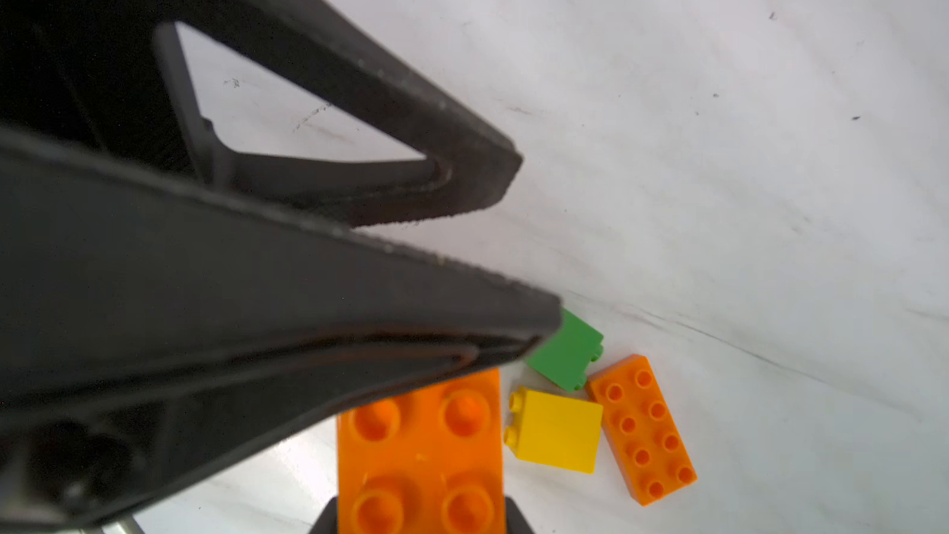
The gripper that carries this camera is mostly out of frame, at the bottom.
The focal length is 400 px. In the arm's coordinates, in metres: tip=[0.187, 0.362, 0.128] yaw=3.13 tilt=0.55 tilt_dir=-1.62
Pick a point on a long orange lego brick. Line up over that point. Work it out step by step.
Long orange lego brick: pixel (420, 452)
Where the gripper would land: (421, 527)
Error right in the image ≈ 0.000 m
Error up in the image ≈ 0.021 m
Image right, in the arm's axes = (cos(yaw), sin(yaw)) = (cos(3.13), sin(3.13)) = (-1.000, 0.012)
Image up, in the arm's axes = (-sin(yaw), cos(yaw)) = (-0.012, -1.000)
Move = error right × image right + error up × image up = 0.000 × (-1.000, 0.012) + 0.021 × (-0.012, -1.000) = (0.000, -0.021) m
New position = tip + move = (0.187, 0.362) + (0.000, -0.021) = (0.187, 0.341) m
Length of the move = √(0.000² + (-0.021)²) = 0.021 m
Lined up before moving (within 0.02 m)? 0.021 ≥ 0.02, so no
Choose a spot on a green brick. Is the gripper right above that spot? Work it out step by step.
Green brick: pixel (566, 352)
Where the gripper would land: (421, 527)
Error right in the image ≈ 0.073 m
Error up in the image ≈ 0.035 m
Image right, in the arm's axes = (cos(yaw), sin(yaw)) = (cos(3.13), sin(3.13)) = (-1.000, 0.012)
Image up, in the arm's axes = (-sin(yaw), cos(yaw)) = (-0.012, -1.000)
Move = error right × image right + error up × image up = 0.073 × (-1.000, 0.012) + 0.035 × (-0.012, -1.000) = (-0.073, -0.034) m
New position = tip + move = (0.187, 0.362) + (-0.073, -0.034) = (0.114, 0.328) m
Length of the move = √((-0.073)² + (-0.034)²) = 0.081 m
Lined up (within 0.02 m)? 0.081 ≥ 0.02, so no
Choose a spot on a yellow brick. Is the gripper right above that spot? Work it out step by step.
Yellow brick: pixel (557, 430)
Where the gripper would land: (421, 527)
Error right in the image ≈ 0.068 m
Error up in the image ≈ 0.000 m
Image right, in the arm's axes = (cos(yaw), sin(yaw)) = (cos(3.13), sin(3.13)) = (-1.000, 0.012)
Image up, in the arm's axes = (-sin(yaw), cos(yaw)) = (-0.012, -1.000)
Move = error right × image right + error up × image up = 0.068 × (-1.000, 0.012) + 0.000 × (-0.012, -1.000) = (-0.068, 0.001) m
New position = tip + move = (0.187, 0.362) + (-0.068, 0.001) = (0.119, 0.363) m
Length of the move = √((-0.068)² + 0.001²) = 0.068 m
Lined up (within 0.02 m)? 0.068 ≥ 0.02, so no
